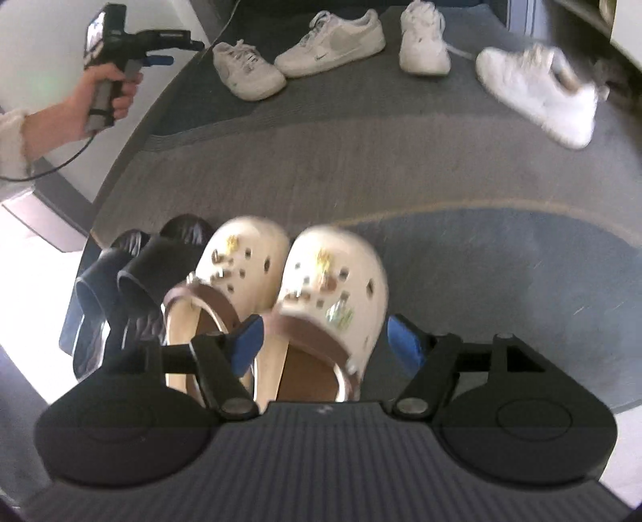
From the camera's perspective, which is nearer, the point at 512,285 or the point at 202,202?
the point at 512,285

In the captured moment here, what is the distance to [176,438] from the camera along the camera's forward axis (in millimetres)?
45

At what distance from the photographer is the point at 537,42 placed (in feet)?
1.839

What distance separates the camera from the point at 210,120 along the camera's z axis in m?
0.625

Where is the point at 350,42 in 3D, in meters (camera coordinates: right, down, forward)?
(0.057, -0.478, 0.546)

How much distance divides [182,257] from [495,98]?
0.618 m

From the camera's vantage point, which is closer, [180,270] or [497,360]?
[497,360]

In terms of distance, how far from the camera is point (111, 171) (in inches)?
20.21

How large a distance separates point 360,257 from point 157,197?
0.459 meters

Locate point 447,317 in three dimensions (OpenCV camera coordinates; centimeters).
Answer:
(14.1, 7.1, 32.0)

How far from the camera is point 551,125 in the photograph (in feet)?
1.194

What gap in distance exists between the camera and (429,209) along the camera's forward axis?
38.8 cm

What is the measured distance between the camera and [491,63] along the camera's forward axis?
0.438m

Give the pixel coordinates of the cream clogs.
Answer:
(333, 289)

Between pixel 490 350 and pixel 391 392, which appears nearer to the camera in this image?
pixel 490 350

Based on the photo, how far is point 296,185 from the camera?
461mm

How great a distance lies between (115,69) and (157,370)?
1.384ft

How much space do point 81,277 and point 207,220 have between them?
0.241 m
